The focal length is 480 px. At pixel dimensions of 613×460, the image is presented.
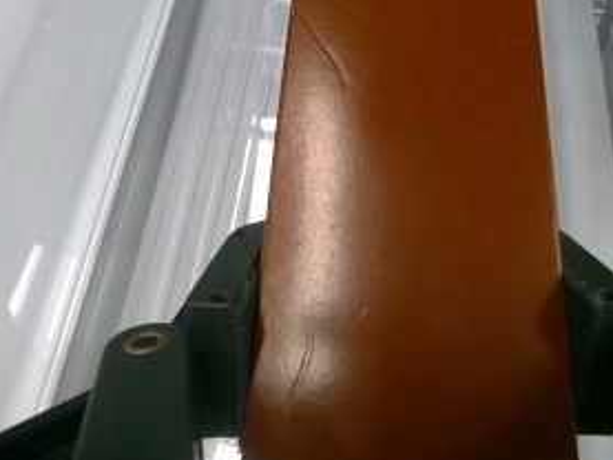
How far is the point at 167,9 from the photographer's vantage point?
21.3 cm

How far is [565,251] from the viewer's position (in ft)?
0.257

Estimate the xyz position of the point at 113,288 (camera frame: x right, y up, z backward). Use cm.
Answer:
(-6.5, -2.0, -16.9)

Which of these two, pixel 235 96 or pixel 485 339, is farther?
pixel 235 96

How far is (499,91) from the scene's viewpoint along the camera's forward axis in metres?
0.080

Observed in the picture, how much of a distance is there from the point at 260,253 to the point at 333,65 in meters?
0.036

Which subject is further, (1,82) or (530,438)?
(1,82)

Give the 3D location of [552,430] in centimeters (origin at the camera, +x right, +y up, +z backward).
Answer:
(3.4, -2.8, -6.4)

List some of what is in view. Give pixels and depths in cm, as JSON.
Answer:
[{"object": "case", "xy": [417, 217], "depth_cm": 7.5}]

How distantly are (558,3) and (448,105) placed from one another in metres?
0.171

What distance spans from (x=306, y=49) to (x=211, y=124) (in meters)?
0.109

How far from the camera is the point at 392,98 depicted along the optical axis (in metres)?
0.082

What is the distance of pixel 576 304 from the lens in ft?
0.222

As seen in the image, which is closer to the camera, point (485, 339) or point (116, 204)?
point (485, 339)

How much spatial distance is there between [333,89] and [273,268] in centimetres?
3.4

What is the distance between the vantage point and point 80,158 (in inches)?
7.40

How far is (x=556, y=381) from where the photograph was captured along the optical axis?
66 millimetres

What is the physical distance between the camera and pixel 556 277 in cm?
7.0
